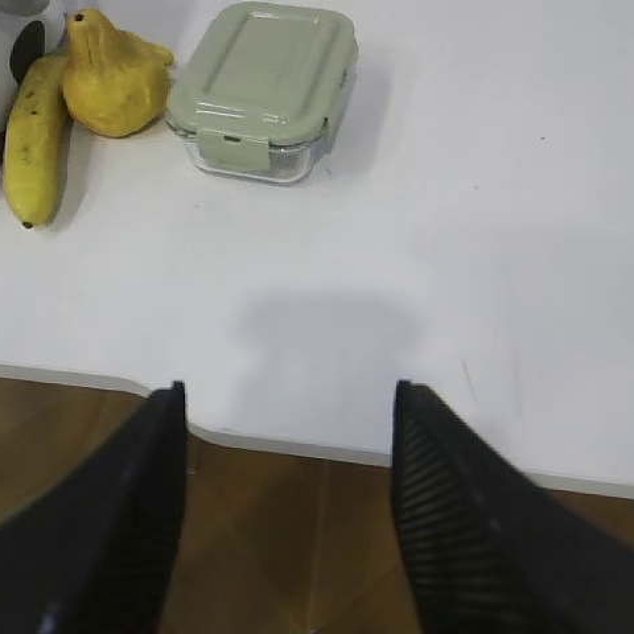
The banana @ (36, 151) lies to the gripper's left.
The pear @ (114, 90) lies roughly 37.4cm from the fingertips.
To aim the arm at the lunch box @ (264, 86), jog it 0.7cm to the left and 2.3cm up.
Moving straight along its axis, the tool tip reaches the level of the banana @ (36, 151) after 32.5cm.
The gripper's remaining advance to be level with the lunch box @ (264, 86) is 32.7cm.
